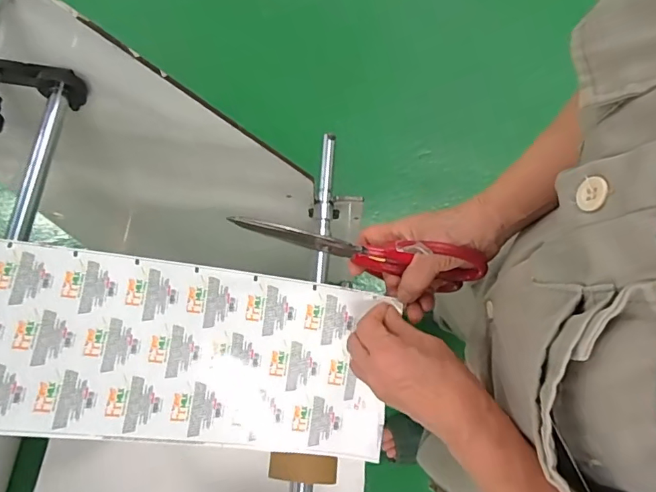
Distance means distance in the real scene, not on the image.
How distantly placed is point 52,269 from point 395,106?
1.58 meters

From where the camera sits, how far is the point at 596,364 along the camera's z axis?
0.18 meters

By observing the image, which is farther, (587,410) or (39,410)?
(39,410)

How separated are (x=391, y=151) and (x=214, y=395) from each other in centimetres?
156.3

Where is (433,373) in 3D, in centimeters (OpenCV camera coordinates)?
(8.0, 9.7, 38.2)

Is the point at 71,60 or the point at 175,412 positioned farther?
the point at 71,60

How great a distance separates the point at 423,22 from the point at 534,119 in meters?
0.56

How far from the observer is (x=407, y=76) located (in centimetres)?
183.5

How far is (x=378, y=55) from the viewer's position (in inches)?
69.77

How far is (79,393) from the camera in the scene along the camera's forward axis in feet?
1.50

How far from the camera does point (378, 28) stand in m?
1.71

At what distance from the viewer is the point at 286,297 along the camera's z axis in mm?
484

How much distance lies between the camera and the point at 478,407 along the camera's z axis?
14.64 inches

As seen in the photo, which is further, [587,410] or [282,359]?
[282,359]

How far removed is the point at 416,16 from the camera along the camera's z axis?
171.8cm

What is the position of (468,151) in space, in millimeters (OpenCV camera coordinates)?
(547, -367, 1951)

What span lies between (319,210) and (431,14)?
1.23 metres

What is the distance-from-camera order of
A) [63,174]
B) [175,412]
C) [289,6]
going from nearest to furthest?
[175,412]
[63,174]
[289,6]

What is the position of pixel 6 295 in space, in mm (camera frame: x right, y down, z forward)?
(-292, 45, 455)

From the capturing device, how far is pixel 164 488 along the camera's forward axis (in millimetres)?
1105

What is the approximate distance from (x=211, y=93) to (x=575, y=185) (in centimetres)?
173.4

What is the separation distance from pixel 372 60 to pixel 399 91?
0.506 feet

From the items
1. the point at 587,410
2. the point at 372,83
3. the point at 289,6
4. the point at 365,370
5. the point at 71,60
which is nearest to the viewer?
the point at 587,410
